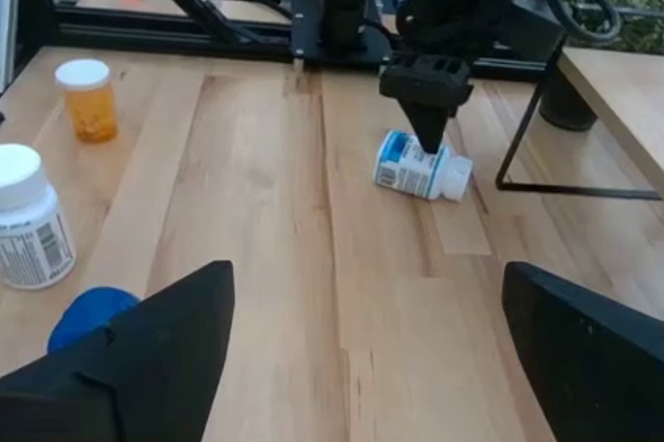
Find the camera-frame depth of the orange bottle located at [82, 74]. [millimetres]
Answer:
443 mm
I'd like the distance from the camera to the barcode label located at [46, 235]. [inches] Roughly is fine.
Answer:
13 in
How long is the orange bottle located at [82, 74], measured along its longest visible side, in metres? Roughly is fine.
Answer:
0.07 m
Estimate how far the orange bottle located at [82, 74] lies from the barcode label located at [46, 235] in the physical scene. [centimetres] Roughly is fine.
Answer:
18 cm
